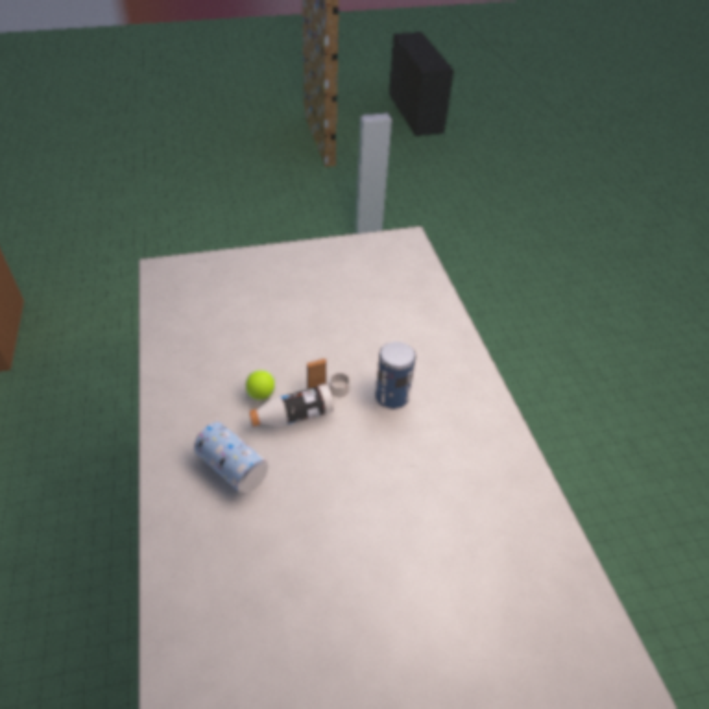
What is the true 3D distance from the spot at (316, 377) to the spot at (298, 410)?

8.6 centimetres

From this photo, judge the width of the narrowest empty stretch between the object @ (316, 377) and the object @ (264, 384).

5.9 centimetres

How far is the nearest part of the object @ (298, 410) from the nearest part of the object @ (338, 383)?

1.5 centimetres

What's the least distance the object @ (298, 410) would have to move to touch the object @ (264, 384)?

1.7 centimetres

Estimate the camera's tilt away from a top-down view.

44°

